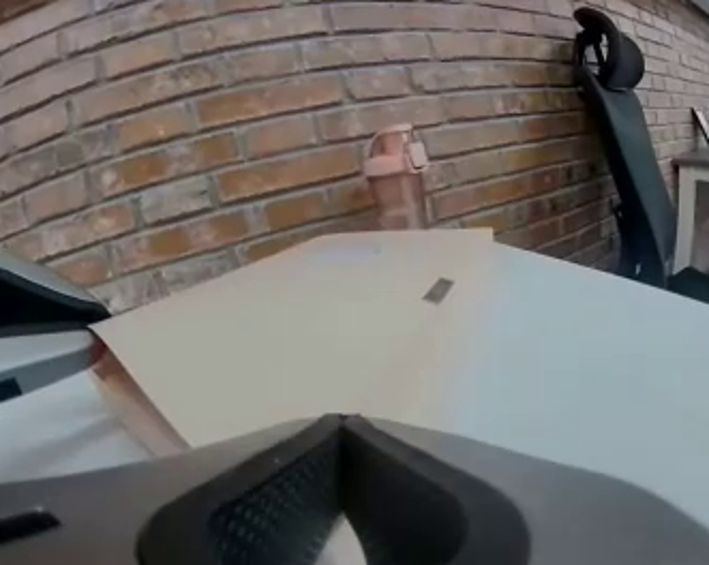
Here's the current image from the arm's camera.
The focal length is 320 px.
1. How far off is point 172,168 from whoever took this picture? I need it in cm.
42.2cm.
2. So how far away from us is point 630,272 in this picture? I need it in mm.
597mm.
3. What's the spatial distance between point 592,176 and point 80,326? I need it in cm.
101.6cm.
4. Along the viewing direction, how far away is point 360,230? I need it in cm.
55.0cm.
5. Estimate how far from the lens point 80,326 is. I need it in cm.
15.0cm.
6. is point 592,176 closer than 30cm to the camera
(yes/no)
No.
